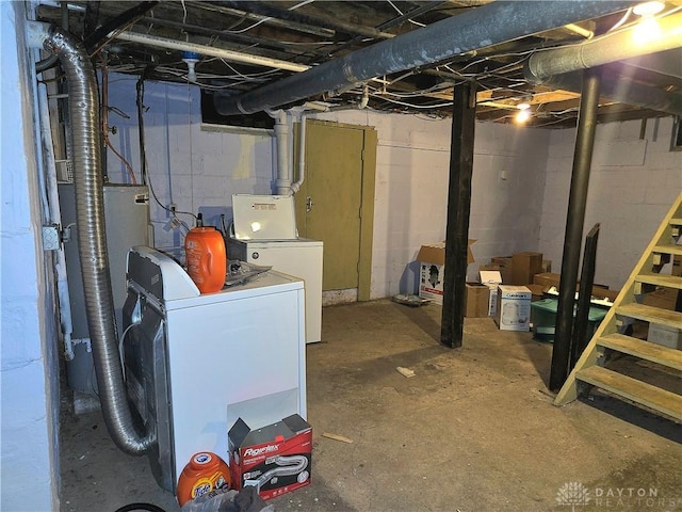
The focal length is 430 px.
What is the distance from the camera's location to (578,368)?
265cm

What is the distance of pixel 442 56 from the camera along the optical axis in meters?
1.80

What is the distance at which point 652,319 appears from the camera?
251 centimetres

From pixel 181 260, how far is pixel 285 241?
51.3 inches

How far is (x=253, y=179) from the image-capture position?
3.90 meters

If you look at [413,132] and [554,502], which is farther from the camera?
[413,132]

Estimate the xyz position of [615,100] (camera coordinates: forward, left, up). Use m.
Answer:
(3.30, -2.12, 1.20)

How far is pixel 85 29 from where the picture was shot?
2.13 m

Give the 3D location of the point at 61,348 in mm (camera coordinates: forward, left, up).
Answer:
(2357, 1546, -509)

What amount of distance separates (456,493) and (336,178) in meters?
3.18

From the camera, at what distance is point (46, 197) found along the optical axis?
6.40 ft

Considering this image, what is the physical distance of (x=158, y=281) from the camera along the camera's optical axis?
65.0 inches

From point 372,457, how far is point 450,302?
1.69m

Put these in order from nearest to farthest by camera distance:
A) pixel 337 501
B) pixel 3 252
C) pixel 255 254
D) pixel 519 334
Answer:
pixel 3 252 < pixel 337 501 < pixel 255 254 < pixel 519 334

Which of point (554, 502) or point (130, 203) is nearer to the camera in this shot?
point (554, 502)

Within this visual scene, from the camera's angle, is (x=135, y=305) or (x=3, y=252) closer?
(x=3, y=252)

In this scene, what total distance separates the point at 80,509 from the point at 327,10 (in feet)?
8.06

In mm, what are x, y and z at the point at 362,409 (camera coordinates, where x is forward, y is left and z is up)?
(2561, -131, -918)

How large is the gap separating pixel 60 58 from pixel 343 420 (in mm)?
2163

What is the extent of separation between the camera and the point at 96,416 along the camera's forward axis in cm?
242

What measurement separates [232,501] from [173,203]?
2607 mm

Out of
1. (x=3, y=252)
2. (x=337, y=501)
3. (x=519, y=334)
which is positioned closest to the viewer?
(x=3, y=252)

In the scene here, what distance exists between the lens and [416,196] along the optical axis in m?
4.98
